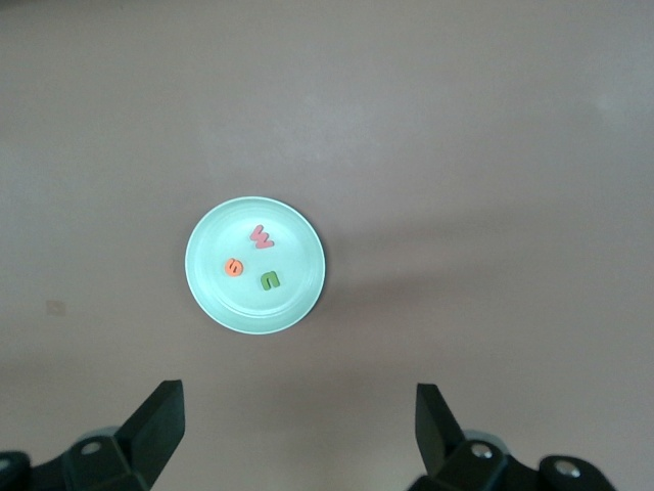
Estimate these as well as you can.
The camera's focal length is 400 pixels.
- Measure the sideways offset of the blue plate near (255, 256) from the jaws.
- Left 9.3 cm
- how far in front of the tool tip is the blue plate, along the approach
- 41.8 cm
